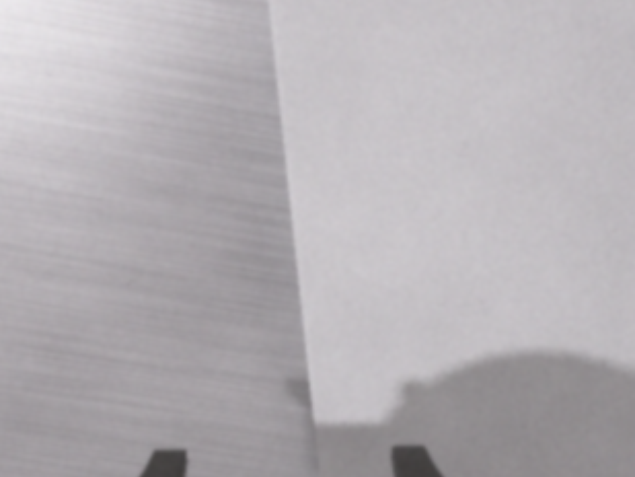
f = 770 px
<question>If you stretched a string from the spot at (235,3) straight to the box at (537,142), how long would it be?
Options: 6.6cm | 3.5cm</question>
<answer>6.6cm</answer>
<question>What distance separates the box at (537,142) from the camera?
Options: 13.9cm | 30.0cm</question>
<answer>13.9cm</answer>
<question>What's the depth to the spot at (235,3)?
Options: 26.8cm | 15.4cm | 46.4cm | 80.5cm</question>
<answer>15.4cm</answer>
